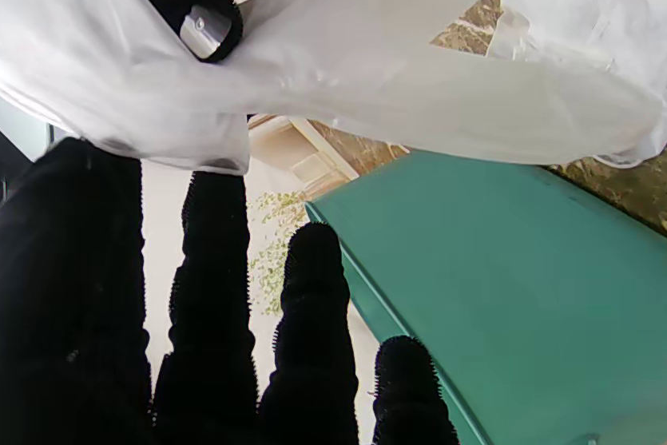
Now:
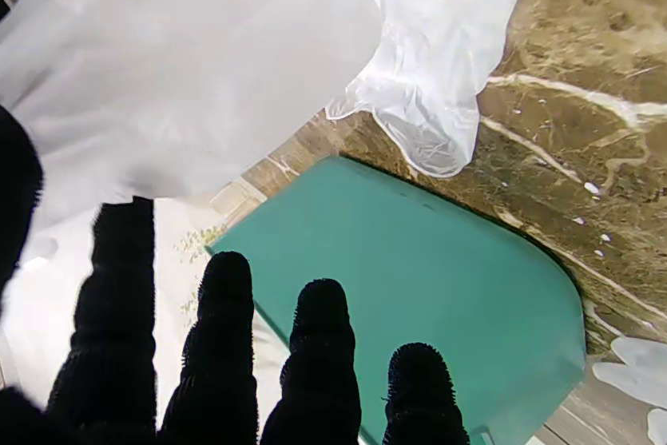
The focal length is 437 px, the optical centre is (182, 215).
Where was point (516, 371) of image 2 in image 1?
[642, 387]
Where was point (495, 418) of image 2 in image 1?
[608, 427]
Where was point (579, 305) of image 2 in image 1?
out of view
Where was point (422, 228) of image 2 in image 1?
[564, 222]
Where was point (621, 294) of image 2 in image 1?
out of view
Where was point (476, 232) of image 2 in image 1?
[630, 236]
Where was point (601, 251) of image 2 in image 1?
out of view
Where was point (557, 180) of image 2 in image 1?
out of view
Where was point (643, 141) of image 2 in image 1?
out of view
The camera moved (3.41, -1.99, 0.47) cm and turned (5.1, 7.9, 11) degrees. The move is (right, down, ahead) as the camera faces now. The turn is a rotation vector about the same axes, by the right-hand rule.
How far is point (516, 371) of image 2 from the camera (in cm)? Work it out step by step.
Same point in image 1: (642, 387)
Lens distortion: too large to triangulate
Depth: about 23.0 cm
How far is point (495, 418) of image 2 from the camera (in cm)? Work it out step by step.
Same point in image 1: (608, 427)
Lens distortion: too large to triangulate
Depth: about 23.2 cm
